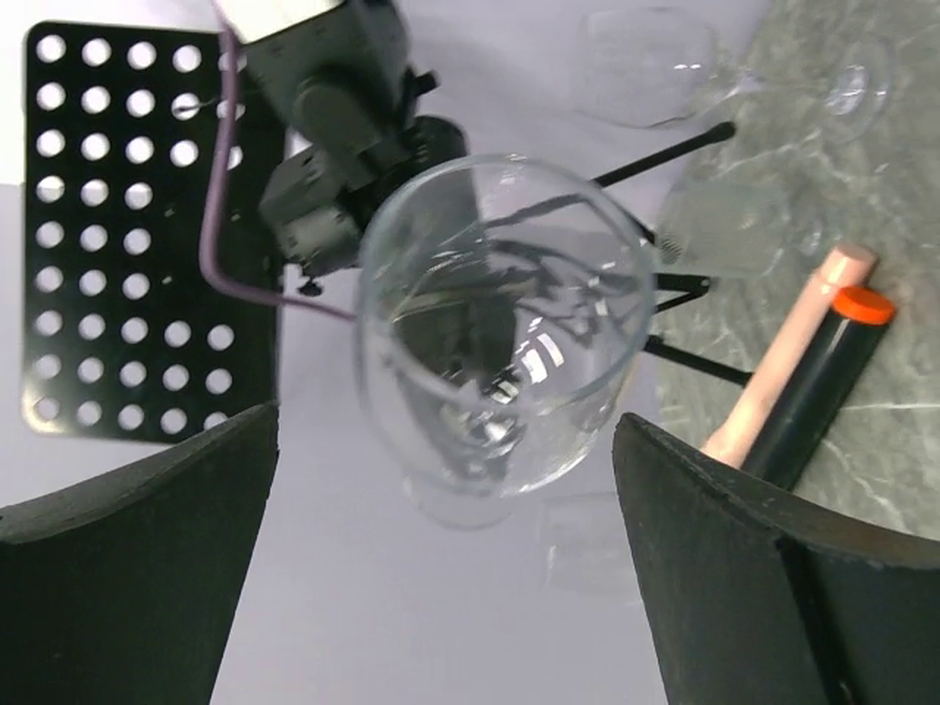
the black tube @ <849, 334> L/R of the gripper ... right
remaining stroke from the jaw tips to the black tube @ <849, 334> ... 6 inches
